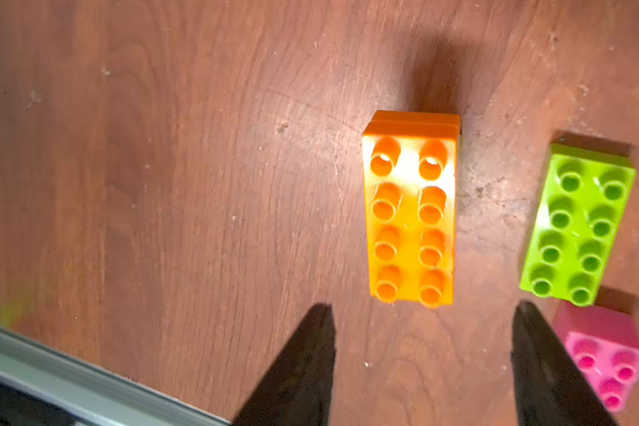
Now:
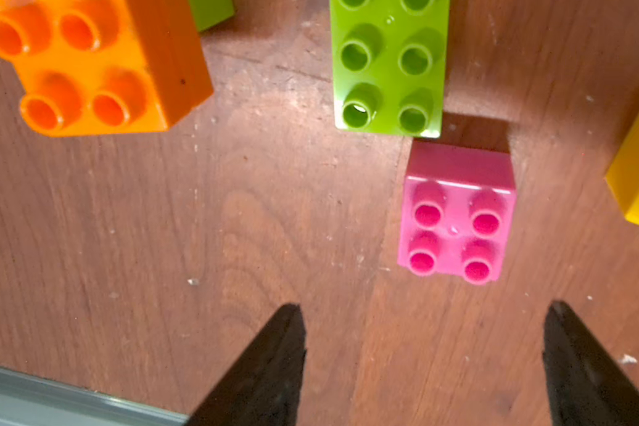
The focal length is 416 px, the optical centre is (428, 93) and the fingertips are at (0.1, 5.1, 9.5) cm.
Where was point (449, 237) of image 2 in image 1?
[593, 375]
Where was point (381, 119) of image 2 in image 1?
[557, 290]
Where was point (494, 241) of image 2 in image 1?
[625, 383]
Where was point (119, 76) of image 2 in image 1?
[435, 274]
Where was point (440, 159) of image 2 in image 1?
[590, 319]
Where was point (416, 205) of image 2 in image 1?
[578, 354]
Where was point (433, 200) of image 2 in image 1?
[590, 352]
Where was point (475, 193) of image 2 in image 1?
[619, 350]
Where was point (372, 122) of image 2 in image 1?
[551, 293]
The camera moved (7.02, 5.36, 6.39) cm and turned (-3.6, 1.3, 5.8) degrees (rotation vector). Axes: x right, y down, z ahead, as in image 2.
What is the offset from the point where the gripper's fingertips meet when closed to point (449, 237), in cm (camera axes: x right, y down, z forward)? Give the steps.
Same point in image 1: (593, 375)
Lens distortion: small
Corrected for the turn = (593, 375) rotated by (3.6, -1.3, -5.8) degrees = (601, 320)
Disparity in x = 601 − 449 = 152 px
Pixels from centre = 601 − 428 = 173 px
Depth = (focal length × move right − pixels from centre × move ahead) / disparity = (416 × 7.02 − 173 × 6.39) / 152 = (2920.32 − 1105.47) / 152 = 1814.85 / 152 = 11.9 cm
Right of the camera ≈ 0.6 cm
Down from the camera ≈ 3.8 cm
Offset = (right, down, depth) − fingertips = (0.6, 3.8, 11.9) − (0.1, 5.1, 9.5) = (0.5, -1.3, 2.4) cm
If I closed now, would that point be between the fingertips? no
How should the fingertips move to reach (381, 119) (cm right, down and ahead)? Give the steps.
Same point in image 1: (557, 290)
Lens distortion: small
Corrected for the turn = (557, 290) rotated by (3.6, -1.3, -5.8) degrees = (561, 245)
Disparity in x = 561 − 381 = 180 px
Pixels from centre = 561 − 428 = 133 px
Depth = (focal length × move right − pixels from centre × move ahead) / disparity = (416 × 7.02 − 133 × 6.39) / 180 = (2920.32 − 849.87) / 180 = 2070.45 / 180 = 11.5 cm
Right of the camera = (x − centre x) × depth / focal length = (381 − 428) × 11.5 / 416 = -1.3 cm
Down from the camera = (y − centre y) × depth / focal length = (119 − 93) × 11.5 / 416 = 0.7 cm
Offset = (right, down, depth) − fingertips = (-1.3, 0.7, 11.5) − (0.1, 5.1, 9.5) = (-1.4, -4.4, 2.0) cm
If I closed now, would that point be between the fingertips? no
